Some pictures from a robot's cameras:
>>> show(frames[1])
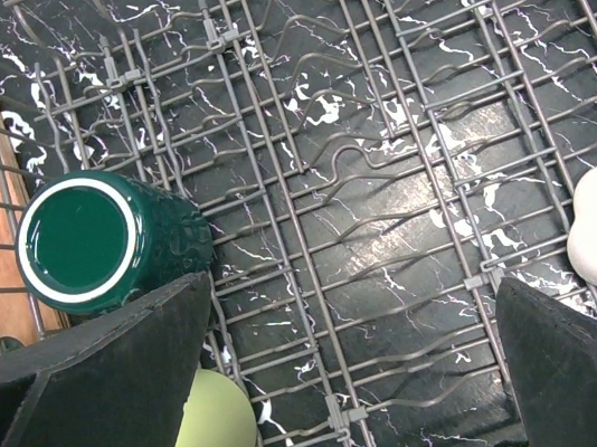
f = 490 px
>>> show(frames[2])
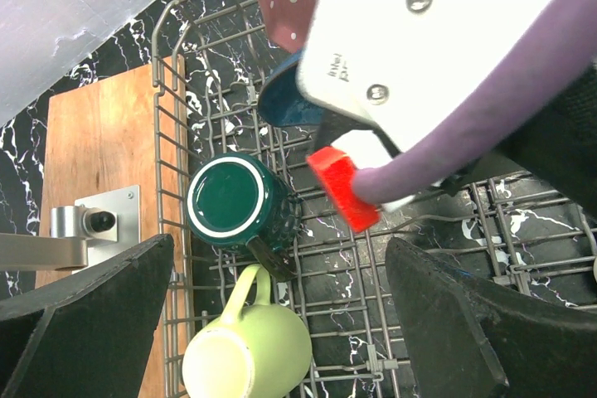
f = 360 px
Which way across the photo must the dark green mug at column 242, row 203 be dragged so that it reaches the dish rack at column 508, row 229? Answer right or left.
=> right
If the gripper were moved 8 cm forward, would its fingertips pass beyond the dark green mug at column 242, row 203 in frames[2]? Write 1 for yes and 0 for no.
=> 0
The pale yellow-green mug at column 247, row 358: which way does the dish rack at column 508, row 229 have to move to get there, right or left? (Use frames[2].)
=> left
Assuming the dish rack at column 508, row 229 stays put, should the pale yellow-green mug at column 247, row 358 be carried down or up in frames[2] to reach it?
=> up
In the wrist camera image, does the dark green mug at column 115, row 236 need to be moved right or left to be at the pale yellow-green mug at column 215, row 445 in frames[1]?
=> right
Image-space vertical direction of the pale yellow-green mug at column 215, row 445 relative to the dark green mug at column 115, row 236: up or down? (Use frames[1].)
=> down
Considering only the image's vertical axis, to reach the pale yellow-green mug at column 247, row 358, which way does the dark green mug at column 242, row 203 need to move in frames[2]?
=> down
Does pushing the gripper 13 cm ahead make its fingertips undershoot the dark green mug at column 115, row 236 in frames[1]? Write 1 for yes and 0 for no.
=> 0
